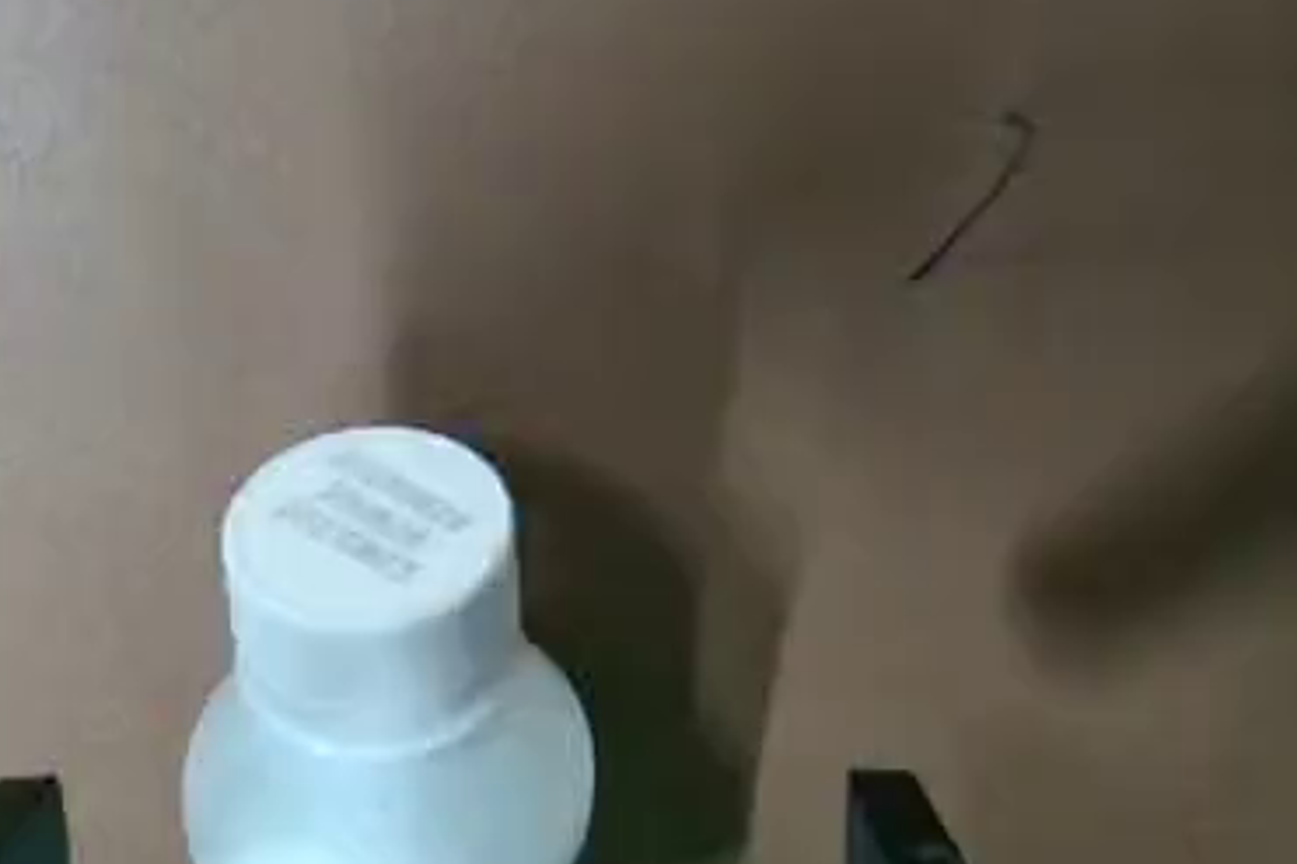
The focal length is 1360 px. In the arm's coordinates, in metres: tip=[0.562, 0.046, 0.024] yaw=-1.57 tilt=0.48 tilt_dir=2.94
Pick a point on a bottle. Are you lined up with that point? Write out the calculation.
Bottle: pixel (382, 837)
Spot straight below the gripper: (468, 788)
Offset right in the picture ≈ -0.006 m
Offset up in the picture ≈ 0.013 m (measured in the arm's xy plane; from this camera angle, the point appears below the landing spot)
Picture right, in the arm's axes = (cos(yaw), sin(yaw)) = (cos(-1.57), sin(-1.57)) = (0.001, -1.000)
Picture up, in the arm's axes = (-sin(yaw), cos(yaw)) = (1.000, 0.001)
Move = offset right × picture right + offset up × picture up = -0.006 × (0.001, -1.000) + 0.013 × (1.000, 0.001) = (0.013, 0.006) m
Goal = tip + move = (0.562, 0.046) + (0.013, 0.006) = (0.575, 0.052) m
Length of the move = √(0.013² + 0.006²) = 0.014 m
Lined up (within 0.02 m)? 0.014 < 0.02, so yes
